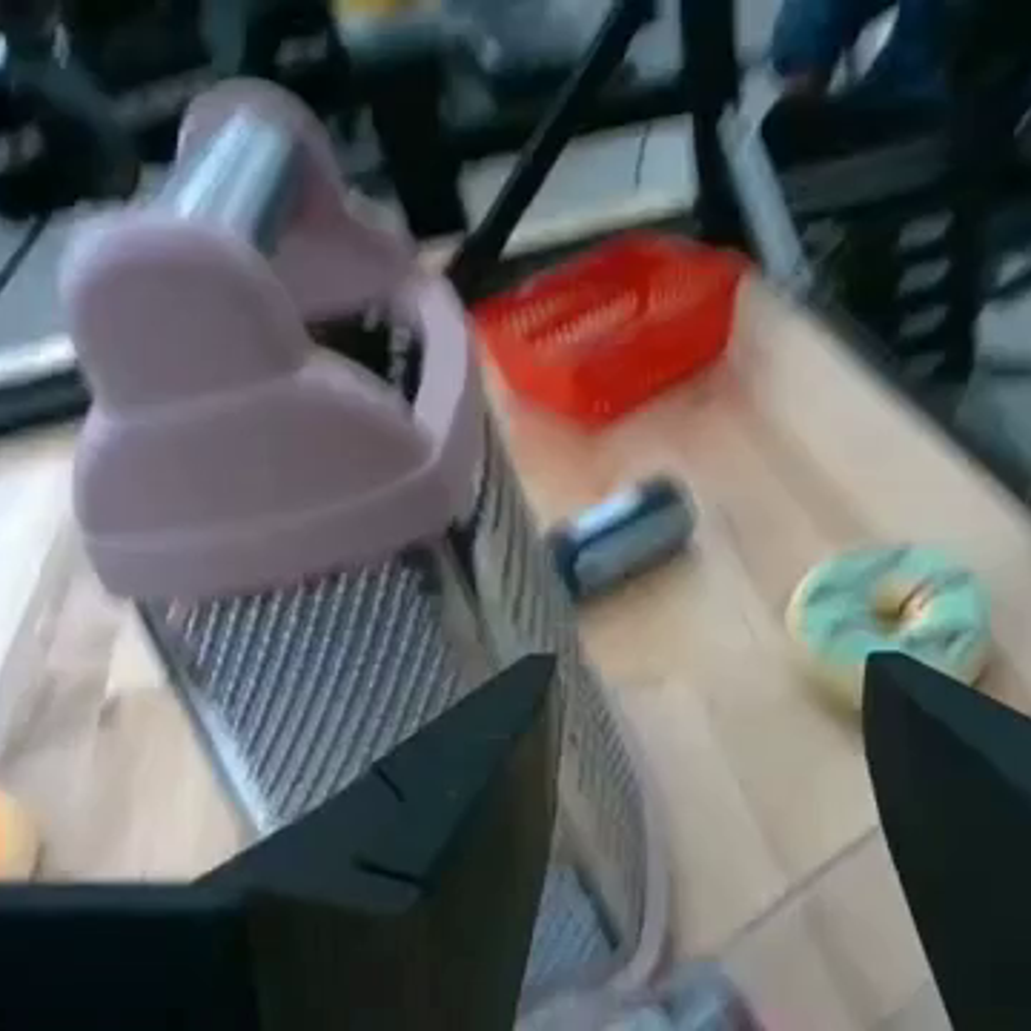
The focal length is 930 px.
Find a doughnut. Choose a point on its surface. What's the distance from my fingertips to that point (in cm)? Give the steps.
Where the fingertips would meet: pixel (718, 686), depth ≈ 11.0 cm
Doughnut: pixel (889, 599), depth ≈ 37.9 cm
Forward = object depth − fingertip depth = 37.9 − 11.0 = 26.9 cm
Right of the fingertips ≈ 9.5 cm
Down from the fingertips ≈ 1.2 cm
Distance = √(forward² + right² + down²) = √(26.9² + 9.5² + 1.2²) = 28.6 cm
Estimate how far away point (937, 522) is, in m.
0.452
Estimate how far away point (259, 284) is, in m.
0.155
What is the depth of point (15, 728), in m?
0.431
